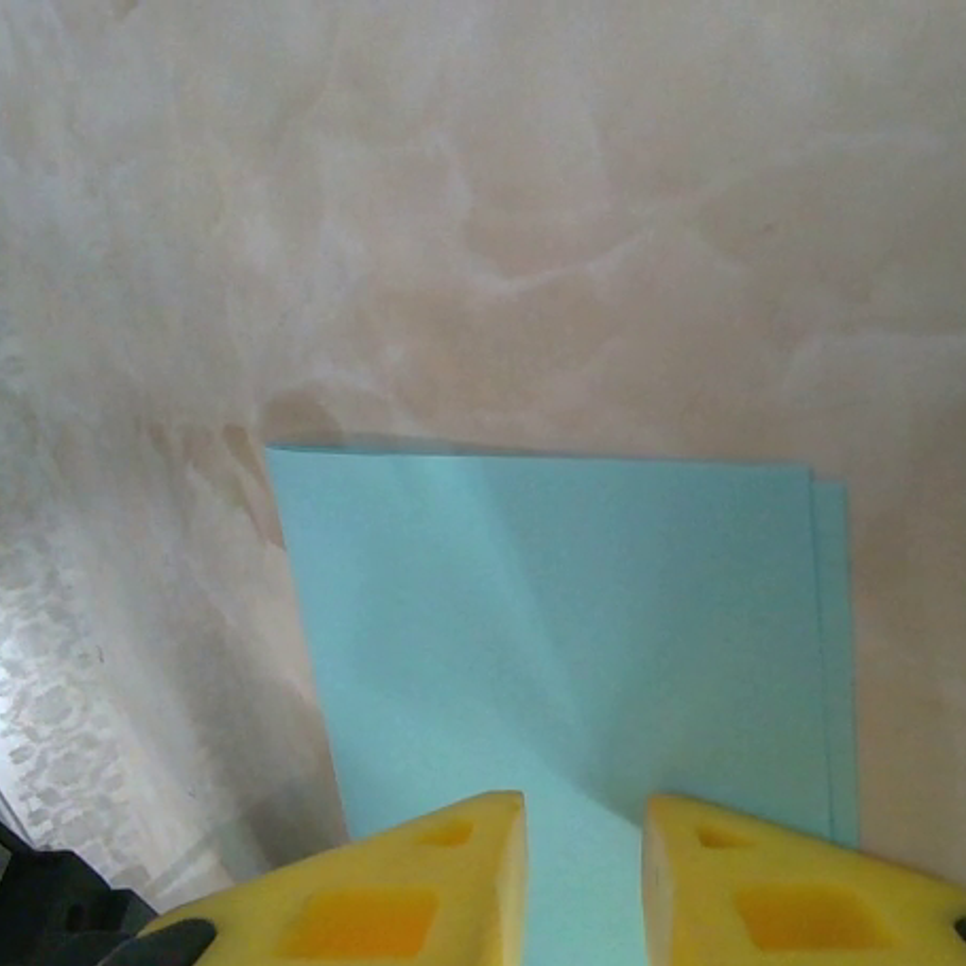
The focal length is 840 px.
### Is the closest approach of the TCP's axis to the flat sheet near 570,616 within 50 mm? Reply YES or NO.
YES

